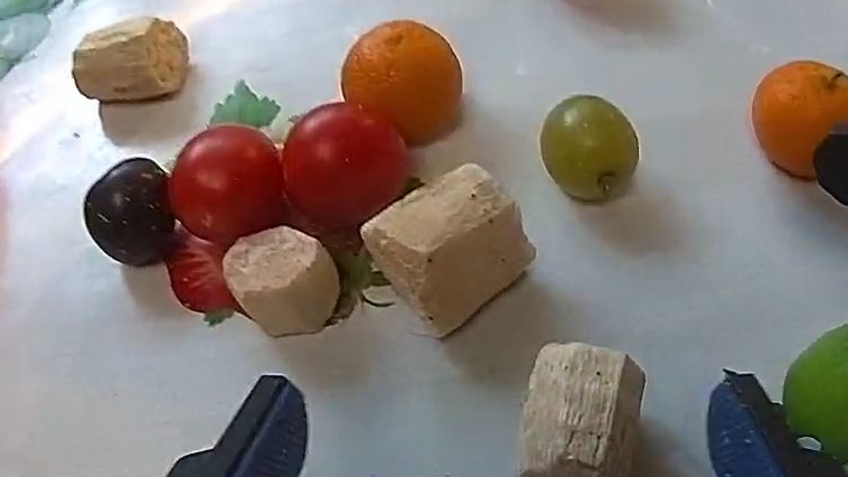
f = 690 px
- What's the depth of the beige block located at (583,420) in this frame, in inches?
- Approximately 4.9 in
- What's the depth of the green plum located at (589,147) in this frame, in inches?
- Approximately 6.8 in
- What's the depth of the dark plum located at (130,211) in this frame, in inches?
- Approximately 6.4 in
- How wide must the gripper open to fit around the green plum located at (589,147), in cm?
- Approximately 2.6 cm
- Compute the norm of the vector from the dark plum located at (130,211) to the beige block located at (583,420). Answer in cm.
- Approximately 12.5 cm
